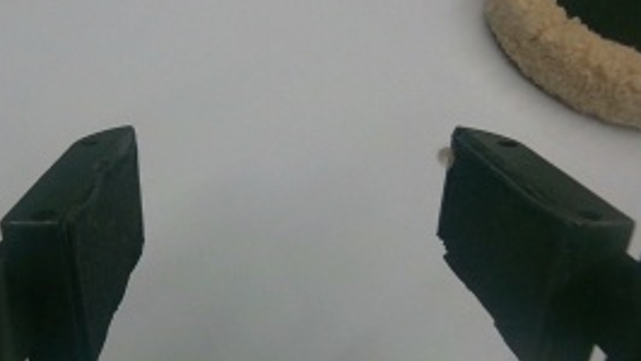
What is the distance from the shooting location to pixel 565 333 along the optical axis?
0.280 ft

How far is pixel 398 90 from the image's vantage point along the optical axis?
0.808 ft

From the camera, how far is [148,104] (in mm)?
221

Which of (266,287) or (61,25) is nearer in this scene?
(266,287)

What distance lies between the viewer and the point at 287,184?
209 mm

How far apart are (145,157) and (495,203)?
151 mm

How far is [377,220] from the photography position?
0.675 feet

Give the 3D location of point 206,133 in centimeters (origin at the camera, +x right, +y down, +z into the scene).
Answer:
(-4.9, -2.0, 21.7)

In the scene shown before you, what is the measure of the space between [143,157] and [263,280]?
0.235 feet

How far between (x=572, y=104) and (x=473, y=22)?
6.7 cm

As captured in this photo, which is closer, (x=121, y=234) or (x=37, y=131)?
(x=121, y=234)

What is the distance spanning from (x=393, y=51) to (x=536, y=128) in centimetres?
7.4

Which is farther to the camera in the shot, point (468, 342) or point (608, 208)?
point (468, 342)

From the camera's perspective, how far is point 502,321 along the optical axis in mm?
94

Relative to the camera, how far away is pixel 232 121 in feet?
0.729

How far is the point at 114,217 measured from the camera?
0.288ft

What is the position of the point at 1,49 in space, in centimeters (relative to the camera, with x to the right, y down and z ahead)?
(-14.8, -6.1, 22.7)

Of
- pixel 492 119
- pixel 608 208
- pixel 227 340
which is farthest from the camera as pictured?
pixel 492 119

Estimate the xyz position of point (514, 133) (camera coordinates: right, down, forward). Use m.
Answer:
(0.084, -0.021, 0.241)

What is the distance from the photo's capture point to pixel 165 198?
0.197 m

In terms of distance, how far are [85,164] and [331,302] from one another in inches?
4.59

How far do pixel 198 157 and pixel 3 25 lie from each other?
12.4 centimetres

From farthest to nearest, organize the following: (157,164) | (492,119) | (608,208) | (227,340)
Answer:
(492,119) → (157,164) → (227,340) → (608,208)
